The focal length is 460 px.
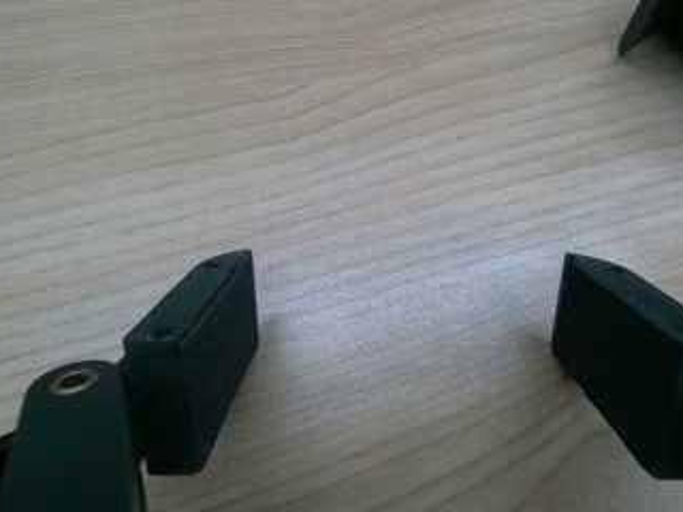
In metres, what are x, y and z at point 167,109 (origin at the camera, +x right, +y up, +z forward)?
(-0.055, 0.046, 0.148)

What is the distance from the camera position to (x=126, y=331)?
11.3 centimetres

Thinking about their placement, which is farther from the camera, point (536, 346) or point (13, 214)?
point (13, 214)

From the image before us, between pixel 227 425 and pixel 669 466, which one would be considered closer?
pixel 669 466

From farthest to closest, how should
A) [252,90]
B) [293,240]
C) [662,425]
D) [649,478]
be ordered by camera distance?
[252,90] > [293,240] > [649,478] > [662,425]

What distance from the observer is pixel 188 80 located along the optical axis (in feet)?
0.507

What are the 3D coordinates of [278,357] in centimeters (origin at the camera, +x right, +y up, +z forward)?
(-1.5, -2.4, 10.9)

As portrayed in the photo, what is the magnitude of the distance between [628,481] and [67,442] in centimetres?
10.3

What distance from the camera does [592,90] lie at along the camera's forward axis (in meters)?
0.148

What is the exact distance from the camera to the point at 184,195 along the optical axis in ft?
0.433

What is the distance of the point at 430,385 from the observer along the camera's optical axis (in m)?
0.105

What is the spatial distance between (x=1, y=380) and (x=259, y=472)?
6.4 centimetres

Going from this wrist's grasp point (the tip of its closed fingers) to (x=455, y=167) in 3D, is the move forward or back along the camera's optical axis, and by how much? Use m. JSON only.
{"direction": "forward", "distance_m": 0.022}

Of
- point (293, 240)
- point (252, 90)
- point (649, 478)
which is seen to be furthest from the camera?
point (252, 90)

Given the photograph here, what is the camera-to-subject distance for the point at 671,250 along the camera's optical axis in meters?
0.120

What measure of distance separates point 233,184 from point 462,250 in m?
0.066

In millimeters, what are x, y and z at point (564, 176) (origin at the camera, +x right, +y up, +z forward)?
(65, 23, 132)

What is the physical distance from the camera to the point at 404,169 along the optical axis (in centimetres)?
13.5

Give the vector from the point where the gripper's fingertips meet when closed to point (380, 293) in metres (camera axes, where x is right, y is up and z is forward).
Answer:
(-0.005, -0.002, 0.003)

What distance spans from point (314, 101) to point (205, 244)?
0.193ft

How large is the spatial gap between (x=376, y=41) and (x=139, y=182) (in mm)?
92

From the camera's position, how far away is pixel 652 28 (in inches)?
6.13

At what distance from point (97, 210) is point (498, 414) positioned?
0.117 meters

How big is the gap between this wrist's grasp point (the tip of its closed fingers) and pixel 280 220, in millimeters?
38

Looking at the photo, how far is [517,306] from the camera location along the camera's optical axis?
11.4cm

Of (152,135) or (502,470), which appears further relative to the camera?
(152,135)

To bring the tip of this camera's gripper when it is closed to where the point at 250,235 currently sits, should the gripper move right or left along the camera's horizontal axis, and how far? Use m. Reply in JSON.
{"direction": "left", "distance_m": 0.039}
